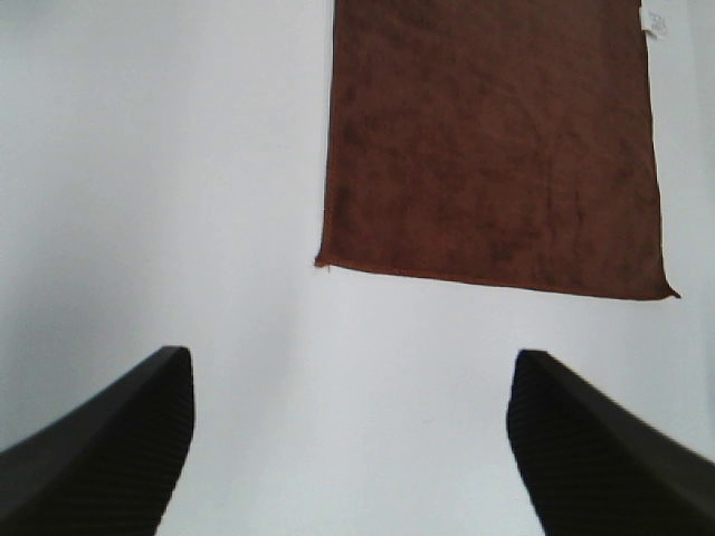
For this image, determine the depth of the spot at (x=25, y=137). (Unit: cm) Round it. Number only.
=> 24
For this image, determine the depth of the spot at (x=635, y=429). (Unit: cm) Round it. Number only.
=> 9
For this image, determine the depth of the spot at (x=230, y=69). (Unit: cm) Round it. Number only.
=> 30
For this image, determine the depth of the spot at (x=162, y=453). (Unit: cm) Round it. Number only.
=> 10
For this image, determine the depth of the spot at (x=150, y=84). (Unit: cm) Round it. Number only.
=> 27
